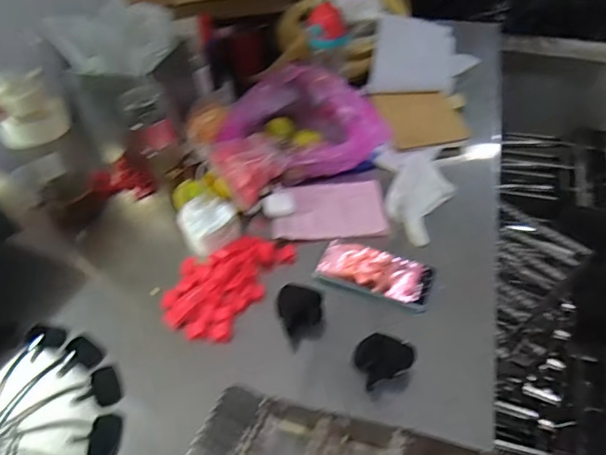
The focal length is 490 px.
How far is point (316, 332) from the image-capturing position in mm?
671

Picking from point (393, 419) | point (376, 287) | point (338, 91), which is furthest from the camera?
point (338, 91)

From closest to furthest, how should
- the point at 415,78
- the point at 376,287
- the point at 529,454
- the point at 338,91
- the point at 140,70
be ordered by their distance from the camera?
the point at 376,287 → the point at 140,70 → the point at 338,91 → the point at 415,78 → the point at 529,454

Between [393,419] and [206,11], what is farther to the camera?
[206,11]

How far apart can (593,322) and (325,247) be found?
3.315 ft

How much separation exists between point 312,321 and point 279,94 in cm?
48.3

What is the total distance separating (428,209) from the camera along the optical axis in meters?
0.765

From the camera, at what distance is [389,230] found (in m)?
0.759

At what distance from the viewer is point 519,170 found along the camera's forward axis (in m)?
1.242

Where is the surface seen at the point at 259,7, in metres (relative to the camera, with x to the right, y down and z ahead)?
(-0.091, -0.458, 1.026)

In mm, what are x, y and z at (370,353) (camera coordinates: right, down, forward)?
(83, 153, 598)

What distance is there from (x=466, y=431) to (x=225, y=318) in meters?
0.326

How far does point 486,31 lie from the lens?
3.840 feet

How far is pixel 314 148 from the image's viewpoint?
0.823 meters

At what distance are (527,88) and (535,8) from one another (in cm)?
25.2

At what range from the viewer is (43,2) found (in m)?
0.884

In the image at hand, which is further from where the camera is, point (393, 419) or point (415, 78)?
point (415, 78)

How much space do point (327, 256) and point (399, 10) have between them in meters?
0.608

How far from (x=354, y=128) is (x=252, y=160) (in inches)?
7.08

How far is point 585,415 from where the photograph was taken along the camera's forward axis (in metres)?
1.180

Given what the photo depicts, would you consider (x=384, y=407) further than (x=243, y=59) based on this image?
No

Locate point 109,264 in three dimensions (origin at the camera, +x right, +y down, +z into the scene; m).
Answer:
(-0.330, 0.063, 0.839)

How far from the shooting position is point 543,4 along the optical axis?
4.479 feet
